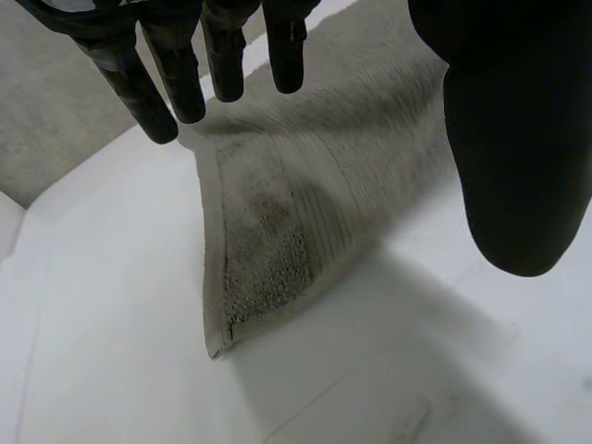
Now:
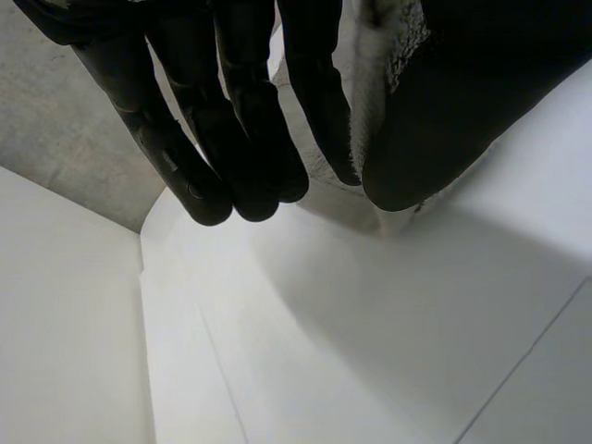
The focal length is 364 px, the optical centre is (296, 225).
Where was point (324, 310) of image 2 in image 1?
[128, 370]
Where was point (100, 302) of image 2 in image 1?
out of view
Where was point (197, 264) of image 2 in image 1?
[59, 272]
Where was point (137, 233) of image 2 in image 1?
[24, 208]
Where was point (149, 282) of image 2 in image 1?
[10, 270]
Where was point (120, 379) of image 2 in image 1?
out of view
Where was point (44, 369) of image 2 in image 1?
out of view
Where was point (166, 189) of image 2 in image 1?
[70, 173]
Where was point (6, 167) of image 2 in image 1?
out of view
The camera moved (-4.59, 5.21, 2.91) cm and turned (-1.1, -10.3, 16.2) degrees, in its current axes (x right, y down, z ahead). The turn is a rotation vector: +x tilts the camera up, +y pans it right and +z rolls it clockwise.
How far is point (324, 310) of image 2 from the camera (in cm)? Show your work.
Match in image 1: (128, 370)
Lens distortion: small
Corrected for the turn = (128, 370) rotated by (1.1, 10.3, -16.2) degrees = (244, 384)
Parallax in x = 244 - 324 = -80 px
Pixels from centre = 244 - 296 = -52 px
Depth = (focal length * move right - pixels from centre * move ahead) / parallax = (364 * (-4.59) - (-52) * 2.91) / (-80) = (-1670.76 - (-151.32)) / (-80) = -1519.44 / (-80) = 19.0 cm
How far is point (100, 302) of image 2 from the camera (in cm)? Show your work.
Match in image 1: out of view, so can't triangulate
Estimated depth ~ 36.8 cm
